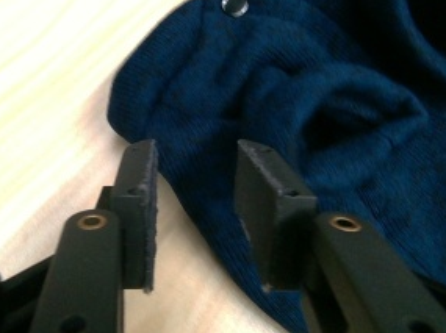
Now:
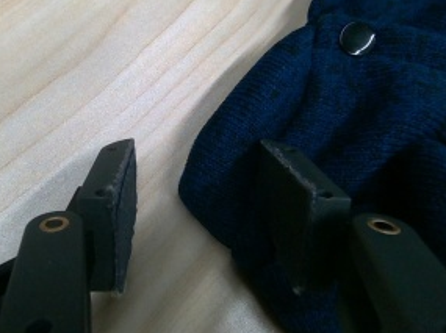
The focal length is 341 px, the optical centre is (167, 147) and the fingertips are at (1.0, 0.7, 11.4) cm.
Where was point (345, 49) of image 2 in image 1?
[226, 11]
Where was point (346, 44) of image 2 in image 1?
[227, 8]
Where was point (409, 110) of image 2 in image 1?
[258, 45]
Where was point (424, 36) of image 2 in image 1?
out of view
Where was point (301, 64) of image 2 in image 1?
[189, 21]
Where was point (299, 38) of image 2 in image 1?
[190, 4]
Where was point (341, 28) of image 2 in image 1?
out of view
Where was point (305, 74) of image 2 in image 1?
[194, 29]
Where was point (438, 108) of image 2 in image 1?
[276, 44]
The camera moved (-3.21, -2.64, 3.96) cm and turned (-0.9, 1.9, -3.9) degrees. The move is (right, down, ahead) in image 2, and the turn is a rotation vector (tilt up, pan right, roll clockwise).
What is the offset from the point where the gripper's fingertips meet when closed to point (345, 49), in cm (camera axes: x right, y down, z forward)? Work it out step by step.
In image 1: (226, 11)
Lens distortion: small
Without the rotation = (226, 11) rotated by (0.9, -1.9, 3.9) degrees = (224, 10)
Shift in x = 224 - 345 = -121 px
Pixels from centre = 224 - 167 = 57 px
Depth = (focal length * move right - pixels from centre * move ahead) / shift = (341 * (-3.21) - 57 * 3.96) / (-121) = (-1094.61 - 225.72) / (-121) = -1320.33 / (-121) = 10.9 cm
Right of the camera = (x - centre x) * depth / focal length = (345 - 167) * 10.9 / 341 = 5.7 cm
Down from the camera = (y - centre y) * depth / focal length = (49 - 147) * 10.9 / 341 = -3.1 cm
From the fingertips = (right, down, depth) - fingertips = (5.7, -3.1, 10.9) - (1.0, 0.7, 11.4) = (4.7, -3.8, -0.5) cm
Between the fingers? no
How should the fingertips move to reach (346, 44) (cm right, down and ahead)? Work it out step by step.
In image 1: (227, 8)
Lens distortion: small
Without the rotation = (227, 8) rotated by (0.9, -1.9, 3.9) degrees = (225, 7)
Shift in x = 225 - 346 = -121 px
Pixels from centre = 225 - 167 = 58 px
Depth = (focal length * move right - pixels from centre * move ahead) / shift = (341 * (-3.21) - 58 * 3.96) / (-121) = (-1094.61 - 229.68) / (-121) = -1324.29 / (-121) = 10.9 cm
Right of the camera = (x - centre x) * depth / focal length = (346 - 167) * 10.9 / 341 = 5.7 cm
Down from the camera = (y - centre y) * depth / focal length = (44 - 147) * 10.9 / 341 = -3.3 cm
From the fingertips = (right, down, depth) - fingertips = (5.7, -3.3, 10.9) - (1.0, 0.7, 11.4) = (4.7, -4.0, -0.5) cm
Between the fingers? no
